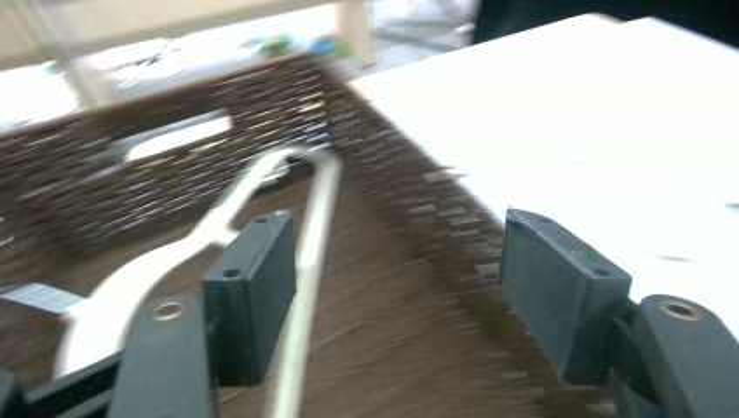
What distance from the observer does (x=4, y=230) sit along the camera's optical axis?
25.9 cm

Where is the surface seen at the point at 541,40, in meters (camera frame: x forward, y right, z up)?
(0.627, 0.286, 0.281)

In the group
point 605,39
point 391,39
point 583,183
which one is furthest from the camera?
point 391,39

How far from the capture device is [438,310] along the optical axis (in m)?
0.280

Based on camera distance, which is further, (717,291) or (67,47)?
(67,47)

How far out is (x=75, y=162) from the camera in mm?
279

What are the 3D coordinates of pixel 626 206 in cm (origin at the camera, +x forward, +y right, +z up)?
(35.5, 24.3, 0.3)

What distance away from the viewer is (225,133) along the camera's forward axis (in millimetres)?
322

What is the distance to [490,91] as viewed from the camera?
0.496m

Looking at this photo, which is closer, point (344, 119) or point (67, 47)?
point (344, 119)

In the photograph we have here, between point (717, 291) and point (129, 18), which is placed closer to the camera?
point (717, 291)

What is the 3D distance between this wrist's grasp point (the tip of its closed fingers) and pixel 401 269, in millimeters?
196

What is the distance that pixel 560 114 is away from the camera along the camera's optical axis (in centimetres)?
45.8

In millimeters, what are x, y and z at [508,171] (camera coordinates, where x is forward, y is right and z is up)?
(392, 143, 39)

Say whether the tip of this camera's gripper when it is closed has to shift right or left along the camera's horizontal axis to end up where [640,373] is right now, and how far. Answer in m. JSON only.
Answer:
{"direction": "right", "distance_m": 0.034}

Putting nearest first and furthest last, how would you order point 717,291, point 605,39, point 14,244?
point 14,244 → point 717,291 → point 605,39

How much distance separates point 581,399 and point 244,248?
210 mm

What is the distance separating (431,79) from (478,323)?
396 millimetres

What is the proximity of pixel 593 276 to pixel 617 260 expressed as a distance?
30.0cm

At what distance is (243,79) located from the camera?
303 millimetres

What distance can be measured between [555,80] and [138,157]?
50.0 centimetres

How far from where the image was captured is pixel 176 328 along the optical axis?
6.1 centimetres

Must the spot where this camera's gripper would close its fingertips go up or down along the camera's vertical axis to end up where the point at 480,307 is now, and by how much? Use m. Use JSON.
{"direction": "down", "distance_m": 0.060}

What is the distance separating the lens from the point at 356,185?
1.178 feet

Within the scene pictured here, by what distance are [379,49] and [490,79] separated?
156.5 cm

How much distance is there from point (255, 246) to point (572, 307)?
0.066 meters

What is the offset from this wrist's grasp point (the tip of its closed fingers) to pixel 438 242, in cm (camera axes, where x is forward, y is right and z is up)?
(15.8, 4.0, -1.7)
